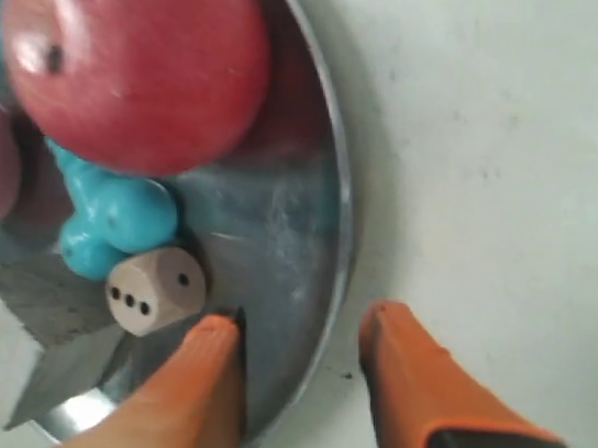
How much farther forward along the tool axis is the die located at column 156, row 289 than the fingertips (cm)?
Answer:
The die located at column 156, row 289 is 7.7 cm ahead.
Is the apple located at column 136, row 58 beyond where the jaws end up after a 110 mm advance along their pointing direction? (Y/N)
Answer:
N
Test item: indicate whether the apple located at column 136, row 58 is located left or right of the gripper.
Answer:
It's left for the apple located at column 136, row 58.
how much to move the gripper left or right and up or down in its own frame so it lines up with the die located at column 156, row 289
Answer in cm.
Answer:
Move 5.7 cm left and 2.9 cm down.
